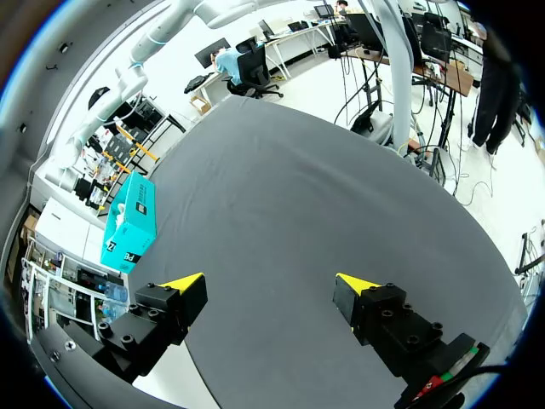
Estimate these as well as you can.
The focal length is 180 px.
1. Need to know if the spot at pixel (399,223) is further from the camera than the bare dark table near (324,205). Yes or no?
No.
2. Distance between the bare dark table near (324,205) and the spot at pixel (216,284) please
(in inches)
~11.4 inches.
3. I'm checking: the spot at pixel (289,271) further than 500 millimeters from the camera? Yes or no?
No.
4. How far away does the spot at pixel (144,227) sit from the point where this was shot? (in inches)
~21.5 inches.
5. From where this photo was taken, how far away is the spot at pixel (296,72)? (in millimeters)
~2551 millimeters.
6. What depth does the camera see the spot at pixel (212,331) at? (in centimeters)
~31.5 centimeters.
